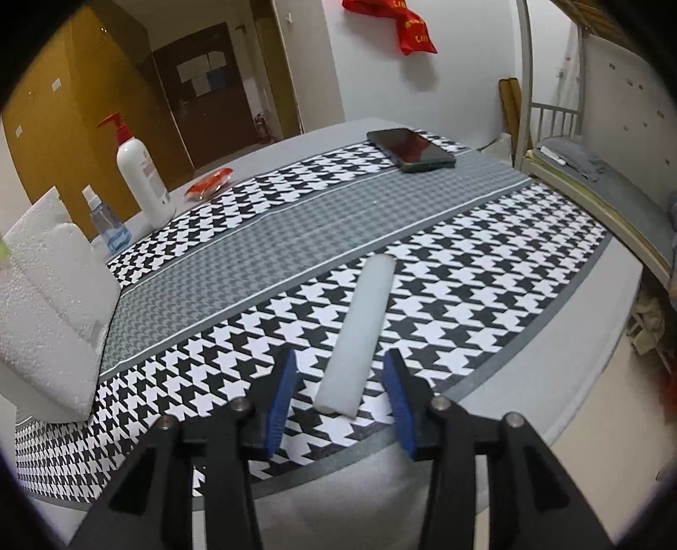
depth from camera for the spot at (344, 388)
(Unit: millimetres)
127 millimetres, roughly.
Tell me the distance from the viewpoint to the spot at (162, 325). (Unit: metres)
It's 0.188 metres away.
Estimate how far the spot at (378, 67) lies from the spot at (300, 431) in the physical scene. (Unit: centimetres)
Around 151.1 centimetres, point to point.
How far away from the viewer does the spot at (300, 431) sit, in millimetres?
Around 121 millimetres.
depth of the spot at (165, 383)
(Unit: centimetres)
About 15.0 centimetres.
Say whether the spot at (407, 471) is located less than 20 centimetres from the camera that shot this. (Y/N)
Y
